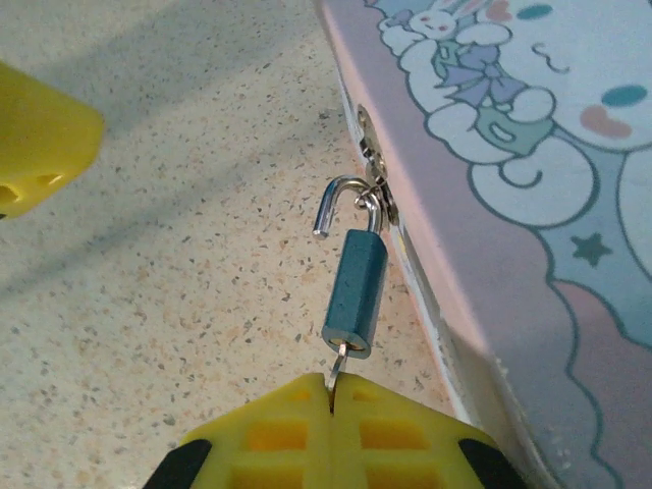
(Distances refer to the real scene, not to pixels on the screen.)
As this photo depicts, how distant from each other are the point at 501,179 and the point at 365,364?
0.277 ft

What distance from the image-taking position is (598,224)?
0.204 feet

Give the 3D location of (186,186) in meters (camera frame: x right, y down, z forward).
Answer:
(-0.070, -0.031, 0.199)

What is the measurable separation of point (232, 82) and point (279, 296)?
0.150 metres

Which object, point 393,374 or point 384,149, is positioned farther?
point 393,374

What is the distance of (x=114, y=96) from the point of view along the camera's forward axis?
0.847ft

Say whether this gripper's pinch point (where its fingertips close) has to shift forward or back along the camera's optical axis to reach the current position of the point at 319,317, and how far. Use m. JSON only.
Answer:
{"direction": "forward", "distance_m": 0.054}

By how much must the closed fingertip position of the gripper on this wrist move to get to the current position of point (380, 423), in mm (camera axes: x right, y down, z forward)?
(8, -3, -22)

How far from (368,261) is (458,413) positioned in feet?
0.187

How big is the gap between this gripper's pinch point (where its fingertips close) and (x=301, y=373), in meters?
0.047

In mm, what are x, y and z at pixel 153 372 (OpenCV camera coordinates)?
(-66, 47, 149)

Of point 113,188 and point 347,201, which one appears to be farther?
point 113,188

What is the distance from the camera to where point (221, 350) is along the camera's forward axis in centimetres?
14.8

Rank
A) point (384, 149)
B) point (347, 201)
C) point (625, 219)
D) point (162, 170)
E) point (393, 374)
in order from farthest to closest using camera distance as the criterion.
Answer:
point (162, 170), point (347, 201), point (393, 374), point (384, 149), point (625, 219)

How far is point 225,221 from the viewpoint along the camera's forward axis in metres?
0.181

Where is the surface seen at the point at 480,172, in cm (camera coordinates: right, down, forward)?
(2.8, -1.4, 7.3)

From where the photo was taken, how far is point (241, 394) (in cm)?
13.8

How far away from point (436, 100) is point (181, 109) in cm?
19.2

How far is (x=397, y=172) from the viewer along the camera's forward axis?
8.0 centimetres

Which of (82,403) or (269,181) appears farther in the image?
(269,181)

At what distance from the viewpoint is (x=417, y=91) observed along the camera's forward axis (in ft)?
0.289

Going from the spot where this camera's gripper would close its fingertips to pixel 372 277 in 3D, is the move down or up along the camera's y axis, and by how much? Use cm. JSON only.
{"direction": "up", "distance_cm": 2.8}

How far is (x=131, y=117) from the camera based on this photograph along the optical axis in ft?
0.790

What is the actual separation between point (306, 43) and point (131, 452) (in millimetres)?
232

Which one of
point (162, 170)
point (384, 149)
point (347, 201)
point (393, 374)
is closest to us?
point (384, 149)

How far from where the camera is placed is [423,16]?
0.333ft
